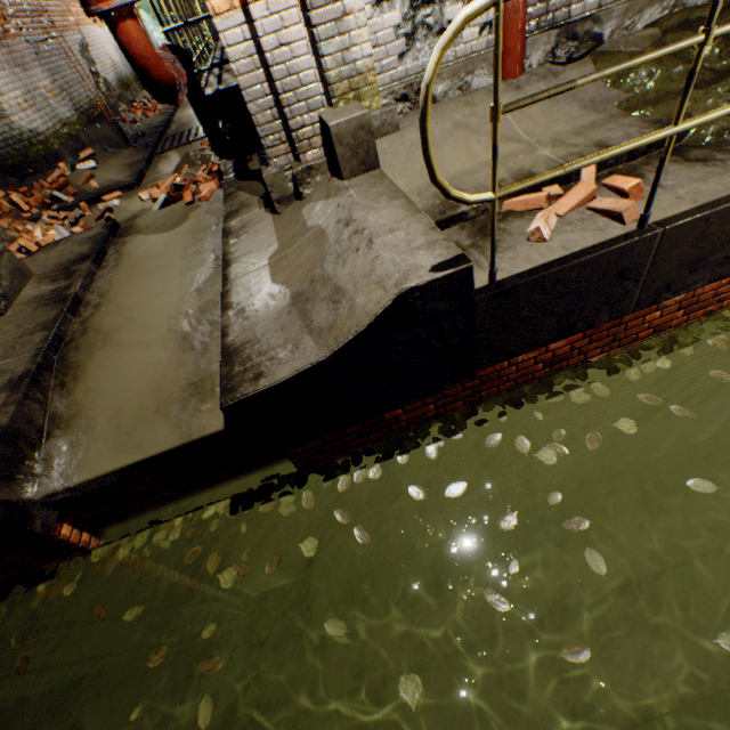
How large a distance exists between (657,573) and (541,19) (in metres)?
6.61

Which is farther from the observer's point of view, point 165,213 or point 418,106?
point 165,213

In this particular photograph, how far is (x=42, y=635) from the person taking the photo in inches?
156

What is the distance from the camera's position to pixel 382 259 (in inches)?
88.5

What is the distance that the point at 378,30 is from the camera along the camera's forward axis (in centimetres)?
304

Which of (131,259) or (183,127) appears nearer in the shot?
(131,259)

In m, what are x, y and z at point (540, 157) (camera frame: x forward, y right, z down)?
(2.96, 1.42, -1.68)

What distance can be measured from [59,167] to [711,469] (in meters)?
12.1

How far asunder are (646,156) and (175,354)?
4.10 metres

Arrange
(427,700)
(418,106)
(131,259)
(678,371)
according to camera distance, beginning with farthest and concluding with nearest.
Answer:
(427,700) → (131,259) → (678,371) → (418,106)

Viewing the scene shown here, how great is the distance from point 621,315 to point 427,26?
2.89 metres

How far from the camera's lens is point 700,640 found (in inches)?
181

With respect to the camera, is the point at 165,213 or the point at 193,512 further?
the point at 165,213

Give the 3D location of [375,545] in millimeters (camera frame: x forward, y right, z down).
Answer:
(4801, 143, 2378)

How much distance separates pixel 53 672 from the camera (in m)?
4.81

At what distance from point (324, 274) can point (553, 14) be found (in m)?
3.25

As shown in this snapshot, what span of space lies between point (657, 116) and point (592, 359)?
79.2 inches

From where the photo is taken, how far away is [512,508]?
5234 mm

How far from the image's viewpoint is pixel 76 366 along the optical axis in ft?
10.6

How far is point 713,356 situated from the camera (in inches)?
146

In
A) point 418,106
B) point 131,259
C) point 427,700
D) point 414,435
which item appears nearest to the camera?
point 414,435

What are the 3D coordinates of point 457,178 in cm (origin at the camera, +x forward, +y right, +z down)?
(303, 77, -155)

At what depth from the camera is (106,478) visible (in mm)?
2711
